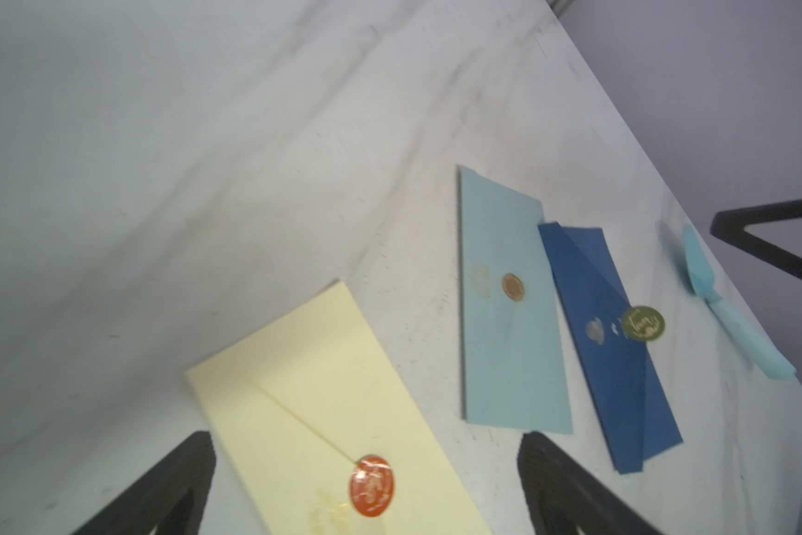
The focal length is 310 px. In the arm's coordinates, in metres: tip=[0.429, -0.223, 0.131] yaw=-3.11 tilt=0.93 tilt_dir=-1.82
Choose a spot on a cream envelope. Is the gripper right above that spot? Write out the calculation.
Cream envelope: at (318, 375)
Spot straight below the gripper: (308, 434)
Offset right in the picture ≈ 0.004 m
Offset up in the picture ≈ 0.033 m
Picture right, in the arm's axes = (cos(yaw), sin(yaw)) = (cos(-3.11), sin(-3.11)) = (-1.000, -0.032)
Picture up, in the arm's axes = (-sin(yaw), cos(yaw)) = (0.032, -1.000)
Move = offset right · picture right + offset up · picture up = 0.004 · (-1.000, -0.032) + 0.033 · (0.032, -1.000) = (-0.003, -0.033) m
Target = tip + move = (0.429, -0.223) + (-0.003, -0.033) = (0.426, -0.256) m
Distance to move = √((-0.003)² + (-0.033)²) = 0.033 m
Lined up (within 0.02 m)? 0.033 ≥ 0.02, so no
